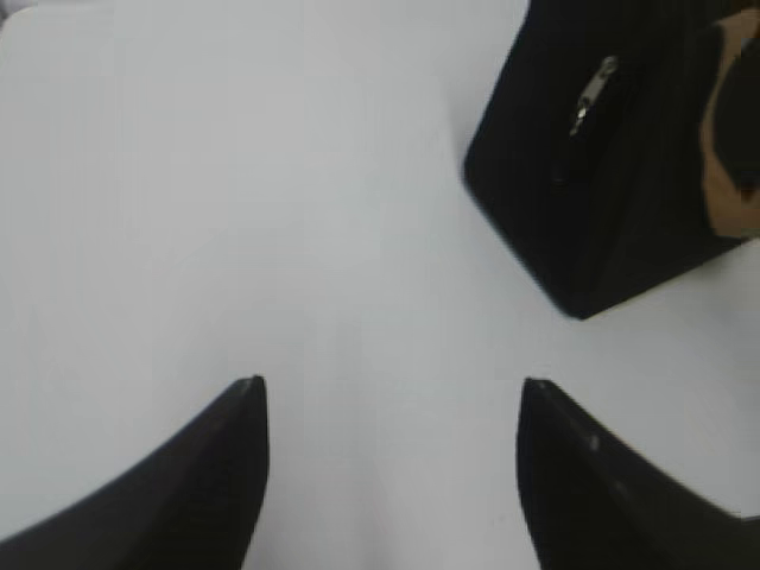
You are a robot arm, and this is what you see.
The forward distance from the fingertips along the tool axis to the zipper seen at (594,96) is 21 centimeters.
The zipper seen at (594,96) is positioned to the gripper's right.
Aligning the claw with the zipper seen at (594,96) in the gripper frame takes 10 centimeters right and 5 centimeters up.
